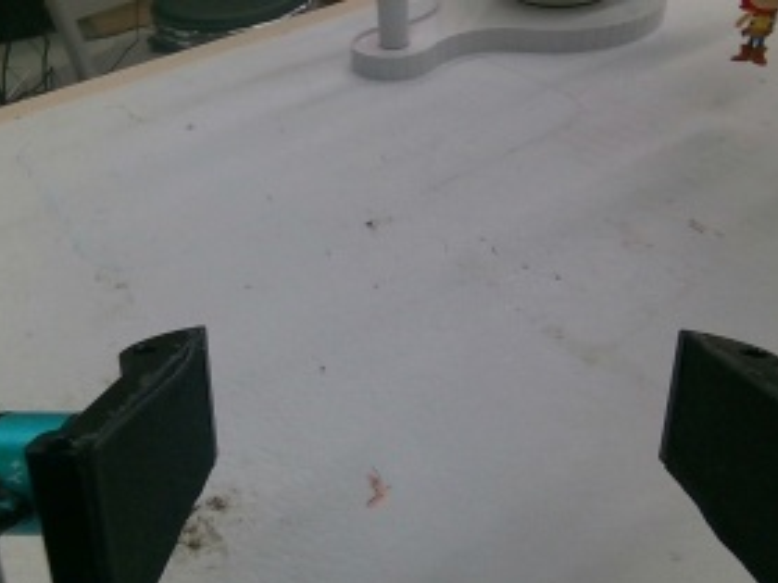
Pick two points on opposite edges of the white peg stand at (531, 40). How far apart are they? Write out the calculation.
Physical span ≈ 19.0 cm
Endpoints: (354, 40), (634, 40)
Apparent span = 634 - 354 = 280 px
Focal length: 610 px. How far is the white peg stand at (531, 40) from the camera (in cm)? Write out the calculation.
Depth = focal length × physical span / apparent span = 610 × 19.0 / 280 = 41.4 cm
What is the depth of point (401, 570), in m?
0.17
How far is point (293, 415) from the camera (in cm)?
21.0
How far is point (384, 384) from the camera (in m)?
0.22
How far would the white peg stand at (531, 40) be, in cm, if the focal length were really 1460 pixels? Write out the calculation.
Depth = focal length × physical span / apparent span = 1460 × 19.0 / 280 = 99.1 cm
